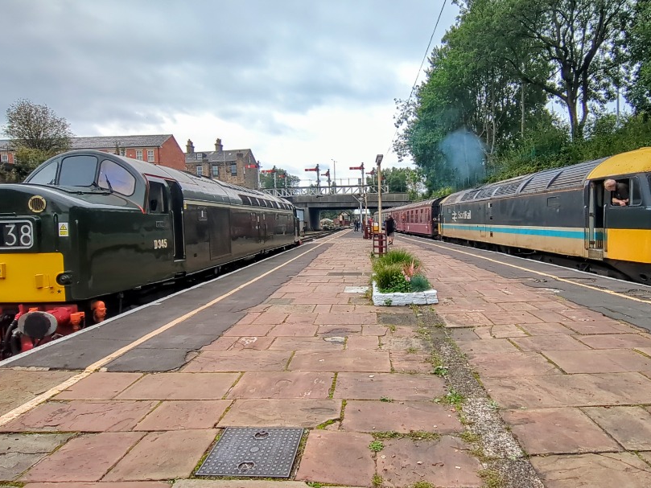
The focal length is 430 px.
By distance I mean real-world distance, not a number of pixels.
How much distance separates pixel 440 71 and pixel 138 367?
1386 inches

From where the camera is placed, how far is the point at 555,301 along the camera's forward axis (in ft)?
22.9

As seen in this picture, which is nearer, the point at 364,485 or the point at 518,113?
the point at 364,485

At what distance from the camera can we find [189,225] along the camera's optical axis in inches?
368

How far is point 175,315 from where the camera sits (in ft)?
22.2

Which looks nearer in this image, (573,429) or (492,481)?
(492,481)

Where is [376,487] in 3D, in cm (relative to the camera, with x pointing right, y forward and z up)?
(28, 236, -135)

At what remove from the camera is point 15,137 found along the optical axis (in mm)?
28191

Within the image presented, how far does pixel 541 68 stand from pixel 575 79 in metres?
3.66

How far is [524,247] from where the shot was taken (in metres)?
14.1

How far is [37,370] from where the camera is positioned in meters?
4.43

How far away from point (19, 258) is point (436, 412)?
537 centimetres

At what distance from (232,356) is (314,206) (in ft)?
186

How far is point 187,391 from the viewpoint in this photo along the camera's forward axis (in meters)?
3.80

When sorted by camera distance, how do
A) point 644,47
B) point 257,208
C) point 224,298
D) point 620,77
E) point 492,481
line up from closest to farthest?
point 492,481
point 224,298
point 257,208
point 644,47
point 620,77

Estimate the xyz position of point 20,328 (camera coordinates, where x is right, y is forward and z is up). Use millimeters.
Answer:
(-3564, 5205, -992)

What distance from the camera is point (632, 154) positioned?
9115mm

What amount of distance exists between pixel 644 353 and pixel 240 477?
4.19 metres

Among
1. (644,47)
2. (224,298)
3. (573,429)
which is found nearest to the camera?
(573,429)

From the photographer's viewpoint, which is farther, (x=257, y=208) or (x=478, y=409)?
(x=257, y=208)

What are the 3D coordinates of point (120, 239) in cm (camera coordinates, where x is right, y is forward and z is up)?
(-309, 664, 6)

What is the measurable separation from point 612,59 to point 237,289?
96.2 ft

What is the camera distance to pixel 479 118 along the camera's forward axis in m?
38.0
